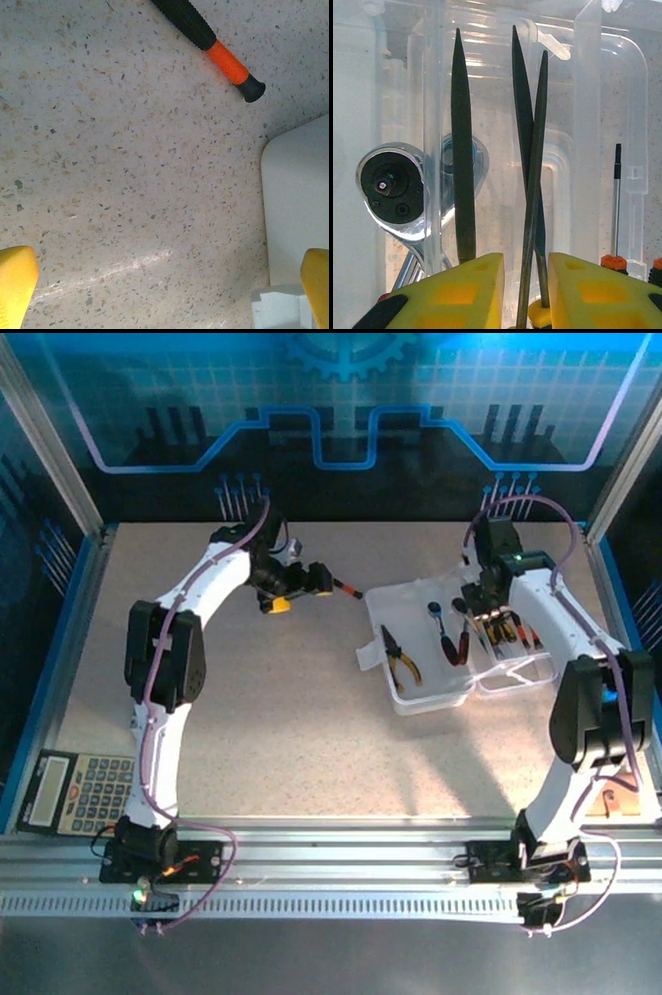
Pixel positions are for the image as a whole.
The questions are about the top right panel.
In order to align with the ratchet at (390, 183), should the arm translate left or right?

Going by the photo, left.

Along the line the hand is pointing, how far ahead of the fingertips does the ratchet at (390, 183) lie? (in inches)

Approximately 0.8 inches.

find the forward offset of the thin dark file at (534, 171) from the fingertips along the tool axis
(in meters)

Close to 0.027 meters.

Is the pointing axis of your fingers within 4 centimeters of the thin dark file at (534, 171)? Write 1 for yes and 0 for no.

1

